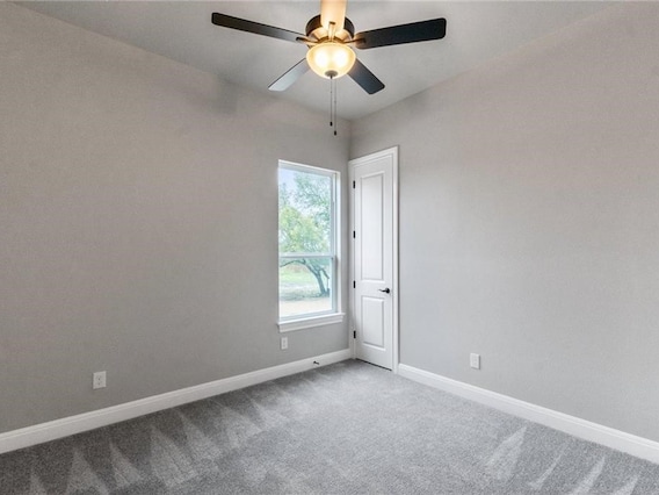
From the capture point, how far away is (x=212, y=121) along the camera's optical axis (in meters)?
3.15

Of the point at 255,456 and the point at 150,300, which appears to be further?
the point at 150,300

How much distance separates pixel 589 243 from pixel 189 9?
315 centimetres

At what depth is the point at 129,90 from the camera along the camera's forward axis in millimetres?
2693

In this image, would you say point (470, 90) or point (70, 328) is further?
point (470, 90)

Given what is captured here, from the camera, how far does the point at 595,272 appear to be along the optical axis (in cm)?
242

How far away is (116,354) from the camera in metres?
2.63

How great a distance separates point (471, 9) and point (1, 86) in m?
3.11

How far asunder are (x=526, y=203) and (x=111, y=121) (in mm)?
3274

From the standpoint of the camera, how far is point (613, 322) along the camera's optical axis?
2.34 meters

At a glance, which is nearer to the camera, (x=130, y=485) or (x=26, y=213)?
(x=130, y=485)

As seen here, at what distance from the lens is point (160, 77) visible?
9.34 ft

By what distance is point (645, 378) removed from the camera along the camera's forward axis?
2225 mm

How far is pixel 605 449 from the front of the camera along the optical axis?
7.57 feet

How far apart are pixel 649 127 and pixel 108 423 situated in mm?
4210

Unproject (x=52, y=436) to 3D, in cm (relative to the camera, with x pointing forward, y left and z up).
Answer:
(233, 190, -129)

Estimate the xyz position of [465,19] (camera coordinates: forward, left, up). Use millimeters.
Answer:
(2417, -940, 1578)

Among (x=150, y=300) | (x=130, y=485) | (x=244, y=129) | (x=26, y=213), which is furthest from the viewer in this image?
(x=244, y=129)

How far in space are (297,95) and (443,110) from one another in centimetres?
145

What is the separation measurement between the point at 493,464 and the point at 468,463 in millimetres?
149

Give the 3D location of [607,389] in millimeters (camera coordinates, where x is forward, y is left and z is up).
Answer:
(2366, -1863, -954)

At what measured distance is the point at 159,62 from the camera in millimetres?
2838

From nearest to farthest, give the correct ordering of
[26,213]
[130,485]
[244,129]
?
[130,485] < [26,213] < [244,129]
